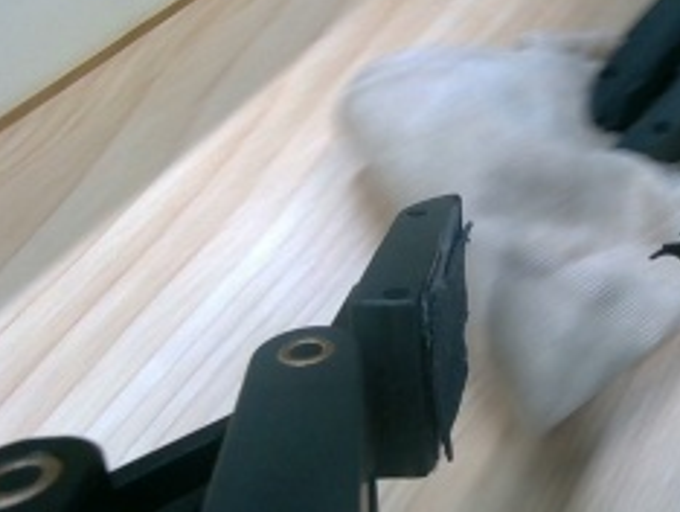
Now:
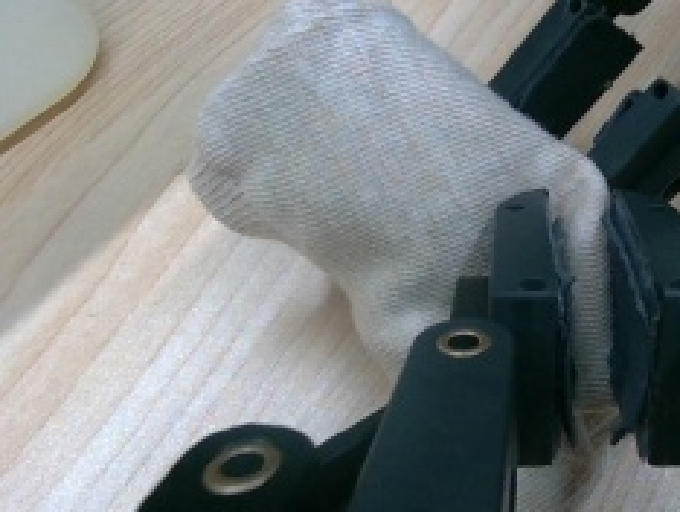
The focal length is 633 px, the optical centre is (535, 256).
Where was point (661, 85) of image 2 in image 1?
moved
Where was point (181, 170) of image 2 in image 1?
[316, 41]
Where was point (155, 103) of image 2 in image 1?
out of view
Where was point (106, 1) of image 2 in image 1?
out of view
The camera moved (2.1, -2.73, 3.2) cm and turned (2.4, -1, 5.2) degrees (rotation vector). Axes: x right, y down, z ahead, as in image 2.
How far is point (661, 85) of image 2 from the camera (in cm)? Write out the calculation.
Match in image 1: it moved, so can't triangulate
Depth by eye ≈ 11.5 cm
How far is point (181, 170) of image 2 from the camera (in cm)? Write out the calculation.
Match in image 1: (316, 41)
Lens distortion: small
Without the rotation = (316, 41) rotated by (-2.4, 1, -5.2) degrees = (314, 91)
Disparity in x = 314 - 181 = 133 px
Pixels from centre = 314 - 535 = -221 px
Depth = (focal length * move right - pixels from centre * move ahead) / disparity = (633 * 2.1 - (-221) * 3.2) / 133 = (1329.3 - (-707.2)) / 133 = 2036.5 / 133 = 15.3 cm
